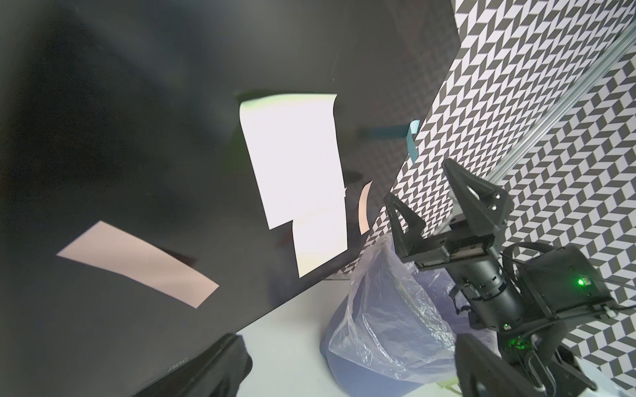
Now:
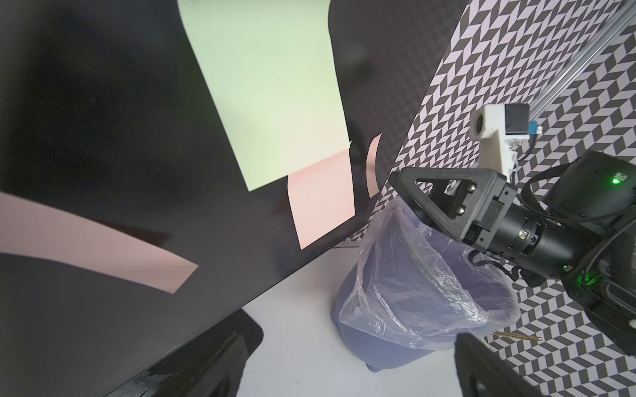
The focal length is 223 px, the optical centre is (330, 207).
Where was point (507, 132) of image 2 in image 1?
moved
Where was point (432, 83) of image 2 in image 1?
[417, 138]
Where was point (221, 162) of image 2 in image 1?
[248, 204]
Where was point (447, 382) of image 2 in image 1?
out of view
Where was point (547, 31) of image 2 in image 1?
[513, 102]
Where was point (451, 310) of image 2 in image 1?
[432, 339]
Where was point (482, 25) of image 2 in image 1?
[457, 95]
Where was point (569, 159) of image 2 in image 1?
[541, 207]
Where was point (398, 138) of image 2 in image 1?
[388, 180]
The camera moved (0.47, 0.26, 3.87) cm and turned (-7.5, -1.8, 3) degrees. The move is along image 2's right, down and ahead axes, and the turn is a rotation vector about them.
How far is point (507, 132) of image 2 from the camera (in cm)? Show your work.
Match in image 1: it moved, so can't triangulate
Depth ≈ 22.0 cm
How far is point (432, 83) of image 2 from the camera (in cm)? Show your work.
Match in image 1: (417, 138)
Lens distortion: small, but non-square pixels can throw off triangulation
Depth ≈ 40.6 cm
